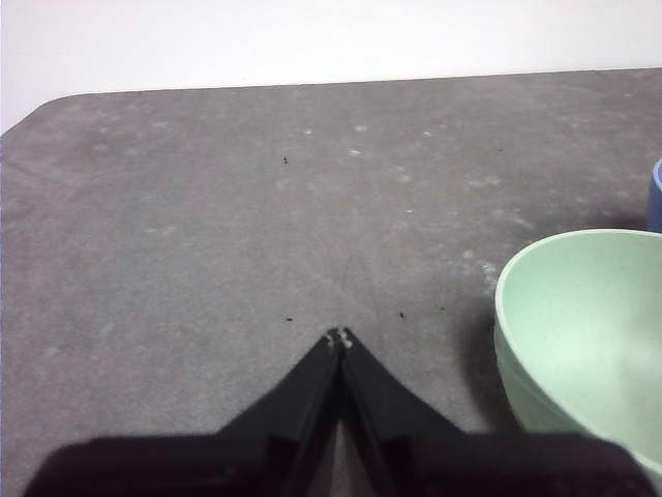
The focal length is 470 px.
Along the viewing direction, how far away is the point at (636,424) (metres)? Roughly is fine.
The point at (636,424) sits about 0.23 metres away.
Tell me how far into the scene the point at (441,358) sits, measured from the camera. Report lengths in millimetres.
It's about 281 millimetres away.
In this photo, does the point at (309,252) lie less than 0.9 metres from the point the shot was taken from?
yes
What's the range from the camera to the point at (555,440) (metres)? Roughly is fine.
That's 0.06 metres.
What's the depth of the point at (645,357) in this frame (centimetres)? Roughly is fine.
Depth: 25 centimetres.
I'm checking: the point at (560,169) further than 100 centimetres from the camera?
no
